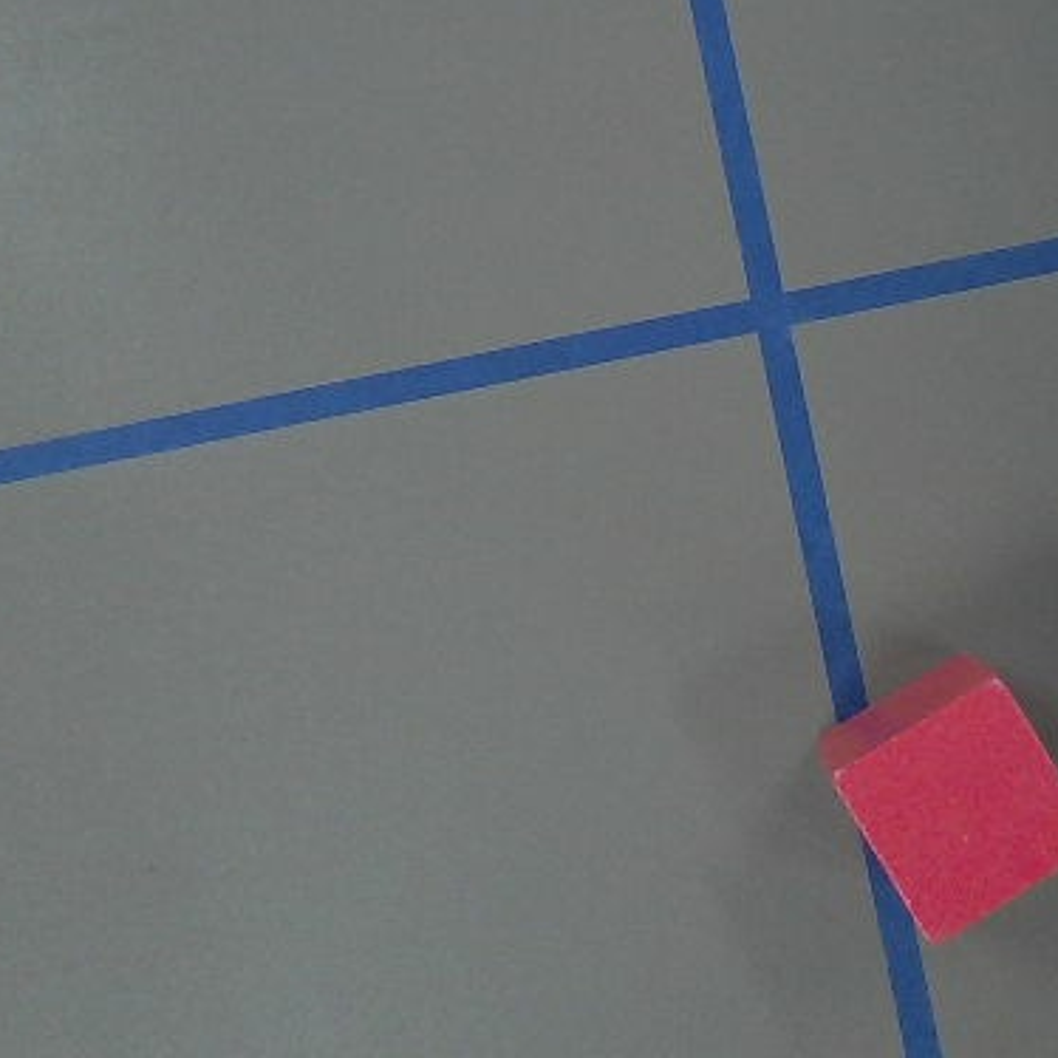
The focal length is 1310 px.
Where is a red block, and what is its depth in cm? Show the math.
Position in the image: (957, 796)
Edge pixels: (895, 693), (1017, 894)
Size in the image = √((1017 - 895)² + (894 - 693)²) = 235 px
Real size ≈ 6.0 cm
Distance from the camera = focal length · real size / size in the image = 1310 · 6.0 / 235 = 33.4 cm
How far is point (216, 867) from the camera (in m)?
0.384
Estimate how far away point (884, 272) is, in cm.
39.1
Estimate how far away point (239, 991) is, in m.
0.382
